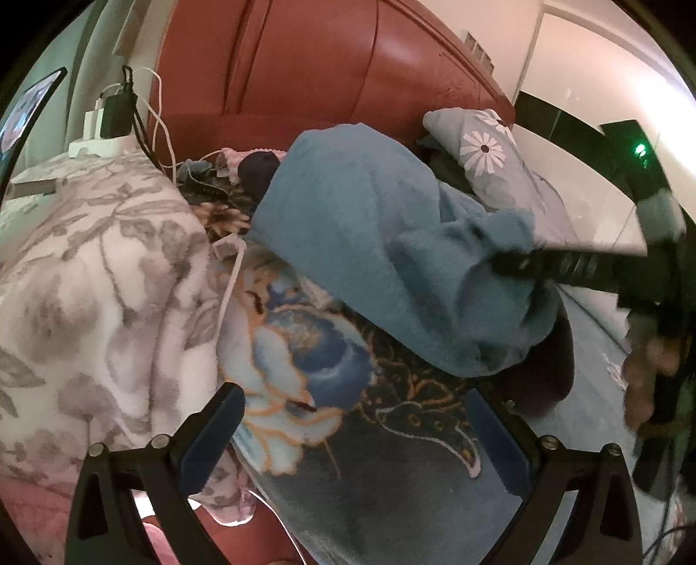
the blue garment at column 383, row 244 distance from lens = 0.188 m
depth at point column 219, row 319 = 0.157 m
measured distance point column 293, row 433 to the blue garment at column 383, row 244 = 0.140 m
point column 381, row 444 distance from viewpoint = 0.147 m
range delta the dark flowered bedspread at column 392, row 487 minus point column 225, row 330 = -0.047 m
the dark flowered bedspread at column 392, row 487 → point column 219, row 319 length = 0.148 m
